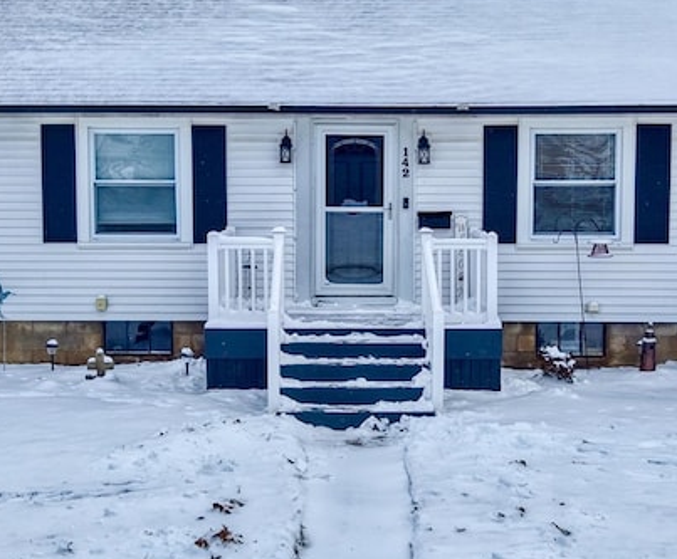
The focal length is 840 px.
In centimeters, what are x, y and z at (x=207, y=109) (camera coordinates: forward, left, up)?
(853, 133, 172)

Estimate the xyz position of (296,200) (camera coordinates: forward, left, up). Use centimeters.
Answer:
(898, 45, 84)

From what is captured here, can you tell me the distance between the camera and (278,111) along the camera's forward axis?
28.2 feet

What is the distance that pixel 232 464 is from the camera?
5.75 meters

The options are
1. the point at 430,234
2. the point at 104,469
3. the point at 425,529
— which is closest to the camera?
the point at 425,529

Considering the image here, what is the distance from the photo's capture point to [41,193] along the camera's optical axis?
894 centimetres

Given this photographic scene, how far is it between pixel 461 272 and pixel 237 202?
2490 millimetres

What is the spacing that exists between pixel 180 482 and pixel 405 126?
16.0 feet

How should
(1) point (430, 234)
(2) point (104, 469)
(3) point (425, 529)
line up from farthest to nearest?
(1) point (430, 234), (2) point (104, 469), (3) point (425, 529)

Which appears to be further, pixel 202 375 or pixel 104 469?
pixel 202 375

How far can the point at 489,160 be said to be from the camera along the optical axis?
8845mm

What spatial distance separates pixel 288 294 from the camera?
29.5 ft

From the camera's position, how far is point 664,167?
874 cm

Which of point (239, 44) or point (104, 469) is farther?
point (239, 44)

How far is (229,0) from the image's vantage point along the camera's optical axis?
10355 mm

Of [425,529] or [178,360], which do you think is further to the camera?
[178,360]

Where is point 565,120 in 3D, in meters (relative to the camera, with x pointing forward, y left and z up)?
(8.75, -2.38, 1.68)

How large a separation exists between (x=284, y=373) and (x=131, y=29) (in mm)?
4749

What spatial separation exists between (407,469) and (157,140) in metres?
4.80

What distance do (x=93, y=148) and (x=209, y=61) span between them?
1559 mm

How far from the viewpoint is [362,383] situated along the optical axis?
24.1 ft

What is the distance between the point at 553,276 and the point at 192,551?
5708 mm

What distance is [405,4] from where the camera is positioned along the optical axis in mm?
10304
